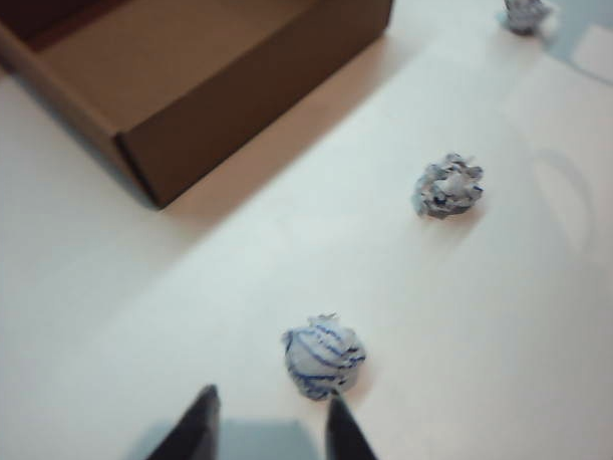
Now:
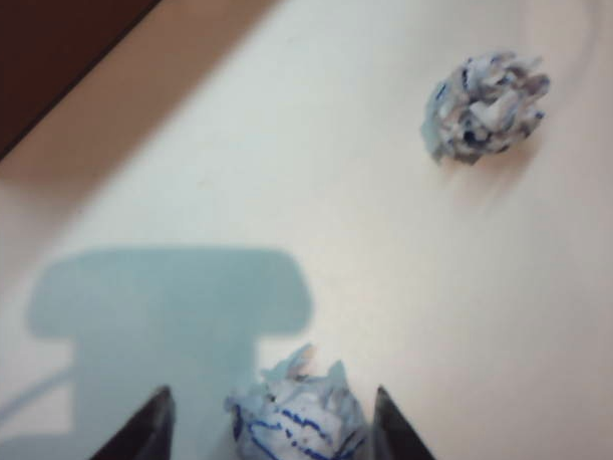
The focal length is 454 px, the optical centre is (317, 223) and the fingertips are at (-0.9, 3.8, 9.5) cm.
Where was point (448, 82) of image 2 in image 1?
[425, 171]
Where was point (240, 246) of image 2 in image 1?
[297, 255]
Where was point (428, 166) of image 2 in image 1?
[414, 219]
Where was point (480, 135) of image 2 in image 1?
[441, 197]
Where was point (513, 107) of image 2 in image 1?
[458, 182]
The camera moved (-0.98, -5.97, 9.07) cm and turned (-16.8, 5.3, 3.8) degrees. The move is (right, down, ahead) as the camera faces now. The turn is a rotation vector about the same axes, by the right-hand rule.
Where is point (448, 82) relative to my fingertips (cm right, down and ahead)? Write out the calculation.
Same point in image 1: (425, 171)
Lens distortion: small
Corrected for the turn = (425, 171) rotated by (16.8, -5.3, -3.8) degrees = (380, 23)
Parallax in x = 380 - 448 = -68 px
Pixels from centre = 380 - 317 = 63 px
Depth = (focal length * move right - pixels from centre * move ahead) / parallax = (454 * (-0.98) - 63 * 9.07) / (-68) = (-444.92 - 571.41) / (-68) = -1016.33 / (-68) = 14.9 cm
Right of the camera = (x - centre x) * depth / focal length = (448 - 317) * 14.9 / 454 = 4.3 cm
Down from the camera = (y - centre y) * depth / focal length = (82 - 223) * 14.9 / 454 = -4.6 cm
Offset = (right, down, depth) - fingertips = (4.3, -4.6, 14.9) - (-0.9, 3.8, 9.5) = (5.2, -8.4, 5.4) cm
Between the fingers? no
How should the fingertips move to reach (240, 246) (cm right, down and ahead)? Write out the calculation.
Same point in image 1: (297, 255)
Lens distortion: small
Corrected for the turn = (297, 255) rotated by (16.8, -5.3, -3.8) degrees = (251, 123)
Parallax in y = 123 - 246 = -123 px
Pixels from centre = 123 - 223 = -100 px
Depth = (focal length * move down - pixels from centre * move ahead) / parallax = (454 * (-5.97) - (-100) * 9.07) / (-123) = (-2710.38 - (-907)) / (-123) = -1803.38 / (-123) = 14.7 cm
Right of the camera = (x - centre x) * depth / focal length = (240 - 317) * 14.7 / 454 = -2.5 cm
Down from the camera = (y - centre y) * depth / focal length = (246 - 223) * 14.7 / 454 = 0.7 cm
Offset = (right, down, depth) - fingertips = (-2.5, 0.7, 14.7) - (-0.9, 3.8, 9.5) = (-1.6, -3.1, 5.2) cm
Between the fingers? no
